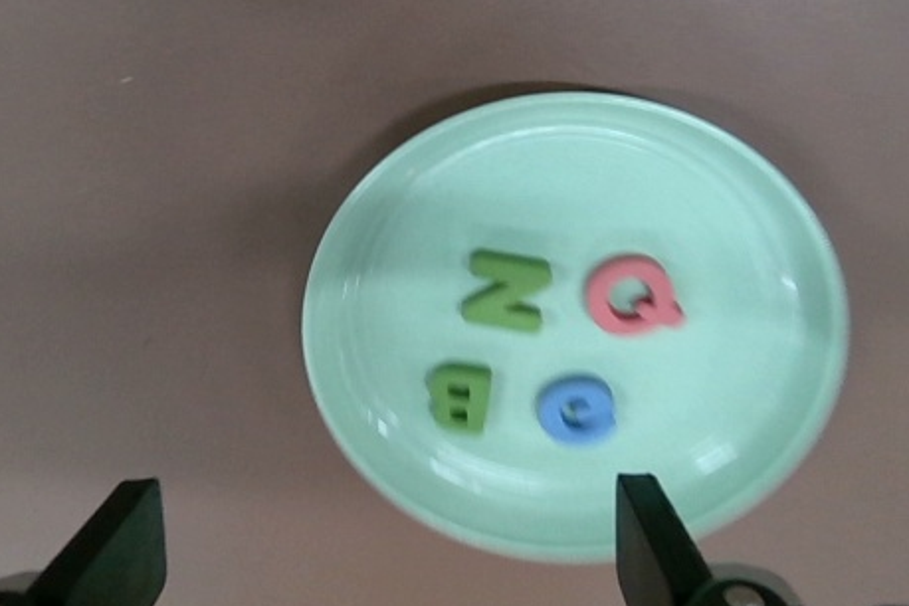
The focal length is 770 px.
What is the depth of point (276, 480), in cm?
35.4
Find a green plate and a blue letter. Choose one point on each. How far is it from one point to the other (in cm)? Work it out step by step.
Green plate: at (577, 323), depth ≈ 30.5 cm
Blue letter: at (575, 412), depth ≈ 31.3 cm
Difference across the image ≈ 3.8 cm
Depth difference = 31.3 − 30.5 = 0.8 cm
Distance = √(difference across the image² + depth difference²) = √(3.8² + 0.8²) = 3.9 cm
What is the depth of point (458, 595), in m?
0.367
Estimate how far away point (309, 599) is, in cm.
37.8
